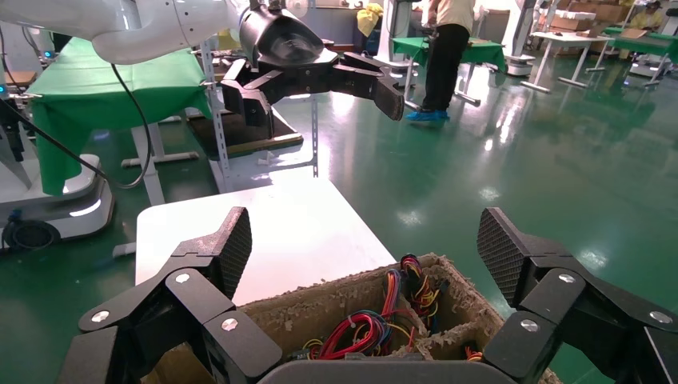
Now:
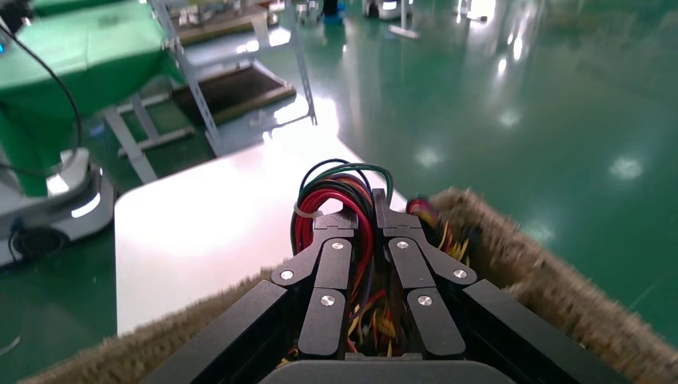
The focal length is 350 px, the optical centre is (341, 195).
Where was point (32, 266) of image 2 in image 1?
[16, 257]
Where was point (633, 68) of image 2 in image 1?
[597, 170]
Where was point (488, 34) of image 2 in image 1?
[480, 117]
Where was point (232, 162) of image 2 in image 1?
[244, 196]
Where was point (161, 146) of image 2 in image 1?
[165, 163]
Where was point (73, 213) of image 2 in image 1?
[72, 213]
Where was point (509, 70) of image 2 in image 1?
[494, 152]
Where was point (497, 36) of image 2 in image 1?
[487, 120]
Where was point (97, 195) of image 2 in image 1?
[98, 200]
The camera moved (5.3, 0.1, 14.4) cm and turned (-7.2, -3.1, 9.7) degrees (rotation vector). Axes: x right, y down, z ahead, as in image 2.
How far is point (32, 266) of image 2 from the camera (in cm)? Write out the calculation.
In image 1: (16, 257)
Lens distortion: small
With the camera's turn undone = (16, 257) rotated by (7.2, 3.1, -9.7) degrees = (66, 259)
Shift in x = 66 − 32 = 34 px
Pixels from centre = 66 − 341 = -275 px
Depth = (focal length × move right − pixels from centre × move ahead) ÷ shift = (350 × 5.3 − (-275) × 14.4) ÷ 34 = (1855 − (-3960)) ÷ 34 = 5815 ÷ 34 = 171.0 cm
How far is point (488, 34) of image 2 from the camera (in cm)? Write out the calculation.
In image 1: (480, 117)
Lens distortion: small
With the camera's turn undone = (480, 117) rotated by (7.2, 3.1, -9.7) degrees = (489, 41)
Shift in y = 41 − 34 = 7 px, too small to triangulate
Depth ≈ 284.8 cm
